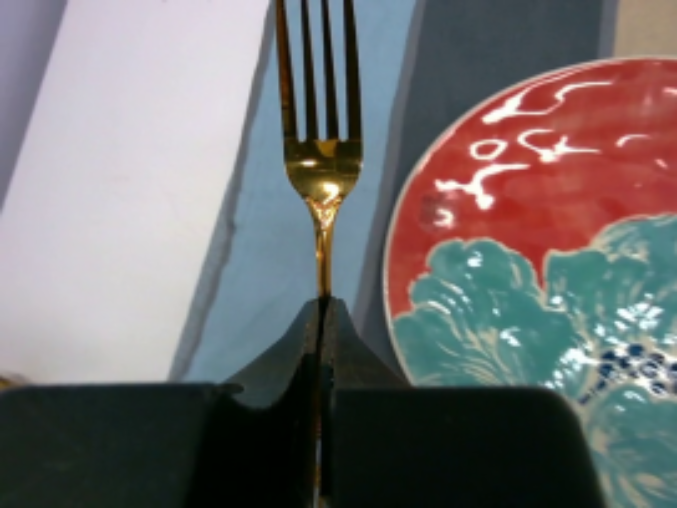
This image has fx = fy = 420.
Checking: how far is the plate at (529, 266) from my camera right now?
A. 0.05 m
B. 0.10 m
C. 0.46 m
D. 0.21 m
D
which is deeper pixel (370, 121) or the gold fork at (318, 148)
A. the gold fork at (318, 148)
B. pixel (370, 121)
B
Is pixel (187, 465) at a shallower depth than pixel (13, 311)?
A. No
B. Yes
B
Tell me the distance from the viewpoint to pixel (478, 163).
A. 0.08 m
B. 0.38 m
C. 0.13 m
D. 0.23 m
D
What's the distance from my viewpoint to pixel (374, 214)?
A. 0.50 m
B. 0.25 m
B
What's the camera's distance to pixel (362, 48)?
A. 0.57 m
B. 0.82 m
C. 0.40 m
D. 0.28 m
D
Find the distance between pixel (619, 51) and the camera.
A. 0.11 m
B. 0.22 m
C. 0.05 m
B
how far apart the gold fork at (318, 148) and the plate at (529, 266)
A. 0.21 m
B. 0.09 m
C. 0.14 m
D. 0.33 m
C
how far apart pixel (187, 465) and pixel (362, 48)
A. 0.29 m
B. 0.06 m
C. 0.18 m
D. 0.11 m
A
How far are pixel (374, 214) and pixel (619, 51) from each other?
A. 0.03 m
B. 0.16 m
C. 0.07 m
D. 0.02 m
B
